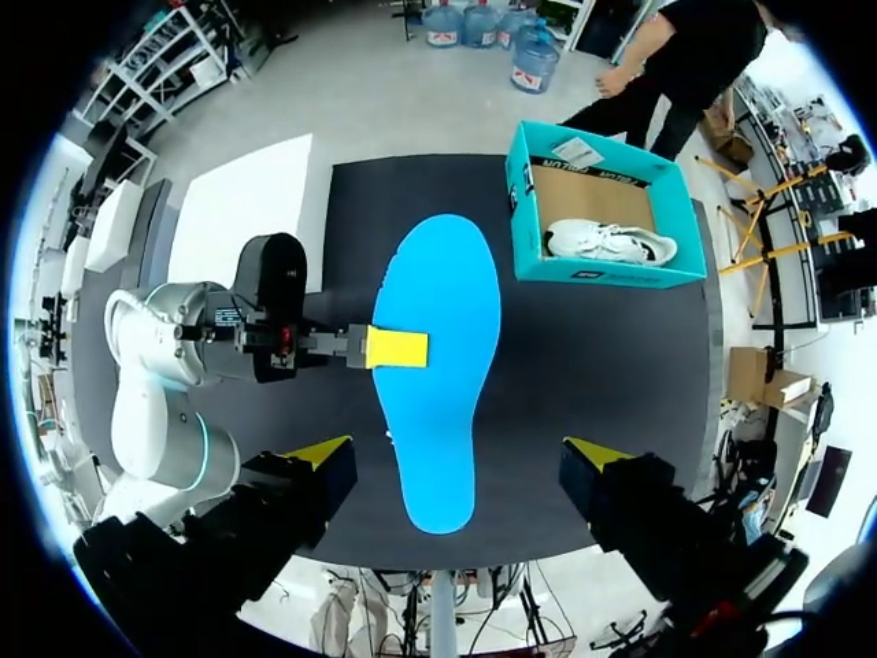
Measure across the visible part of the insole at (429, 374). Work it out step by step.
Physical span ≈ 7.7 cm
Edges: (373, 374), (485, 374)
Span in the image = 485 − 373 = 112 px
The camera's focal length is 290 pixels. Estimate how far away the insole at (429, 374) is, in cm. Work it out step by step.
Distance = focal length × physical span ÷ span in the image = 290 × 7.7 ÷ 112 = 19.9 cm
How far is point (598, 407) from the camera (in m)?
0.566
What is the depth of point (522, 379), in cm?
55.7
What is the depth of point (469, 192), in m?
0.559
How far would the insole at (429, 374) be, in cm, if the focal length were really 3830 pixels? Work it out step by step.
Distance = focal length × physical span ÷ span in the image = 3830 × 7.7 ÷ 112 = 263.3 cm
